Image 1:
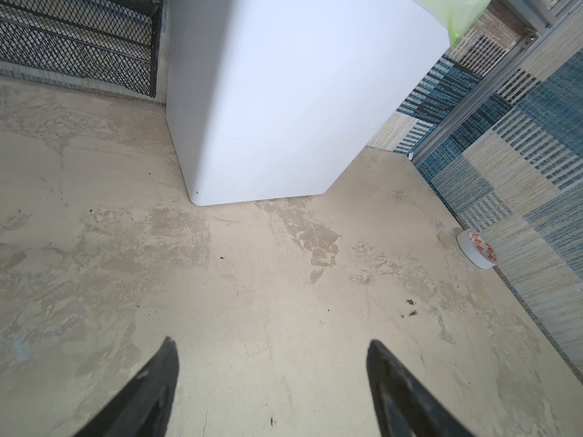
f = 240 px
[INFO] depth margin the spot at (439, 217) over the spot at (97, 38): 34.6 centimetres.
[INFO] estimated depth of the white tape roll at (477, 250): 60.3 centimetres.
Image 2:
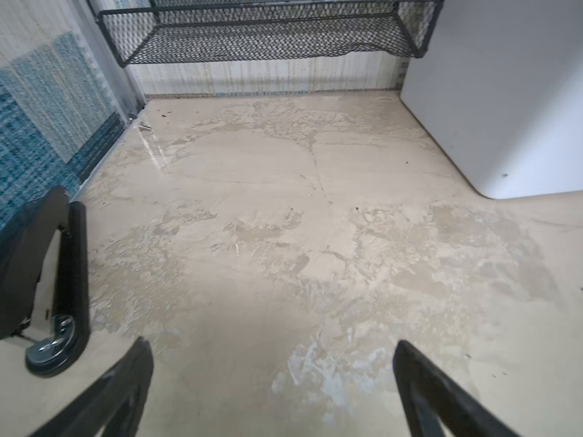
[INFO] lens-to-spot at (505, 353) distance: 16.4 centimetres.
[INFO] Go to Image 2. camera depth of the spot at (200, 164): 27.6 centimetres.
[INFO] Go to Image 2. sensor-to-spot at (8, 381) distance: 14.6 centimetres.
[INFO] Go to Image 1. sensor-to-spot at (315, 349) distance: 30.4 centimetres.
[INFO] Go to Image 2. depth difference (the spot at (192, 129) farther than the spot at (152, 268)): 12.4 centimetres.
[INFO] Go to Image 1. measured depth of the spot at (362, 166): 63.7 centimetres.
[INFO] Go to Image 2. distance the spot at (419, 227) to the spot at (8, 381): 31.6 centimetres.
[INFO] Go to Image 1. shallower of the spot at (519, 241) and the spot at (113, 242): The spot at (113, 242).
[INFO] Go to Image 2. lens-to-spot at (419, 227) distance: 22.1 centimetres.
